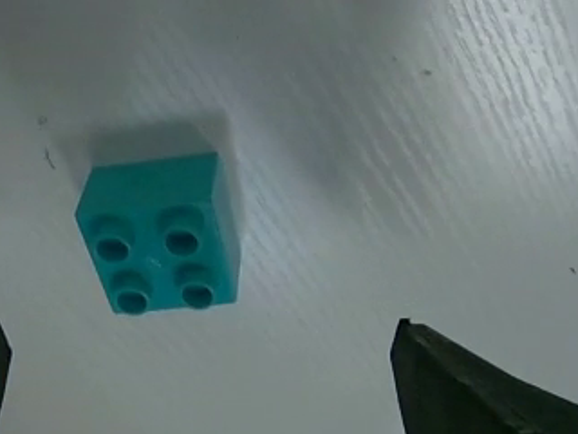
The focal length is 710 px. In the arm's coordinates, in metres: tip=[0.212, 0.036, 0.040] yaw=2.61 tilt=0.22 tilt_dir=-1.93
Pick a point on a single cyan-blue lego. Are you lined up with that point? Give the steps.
Single cyan-blue lego: at (159, 234)
Spot straight below the gripper: (202, 271)
Error right in the image ≈ -0.010 m
Error up in the image ≈ 0.011 m
Image right, in the arm's axes = (cos(yaw), sin(yaw)) = (cos(2.61), sin(2.61)) = (-0.862, 0.507)
Image up, in the arm's axes = (-sin(yaw), cos(yaw)) = (-0.507, -0.862)
Move = error right × image right + error up × image up = -0.010 × (-0.862, 0.507) + 0.011 × (-0.507, -0.862) = (0.003, -0.015) m
Target = tip + move = (0.212, 0.036) + (0.003, -0.015) = (0.215, 0.021) m
Distance to move = √(0.003² + (-0.015)²) = 0.015 m
Lined up (within 0.02 m)? 0.015 < 0.02, so yes
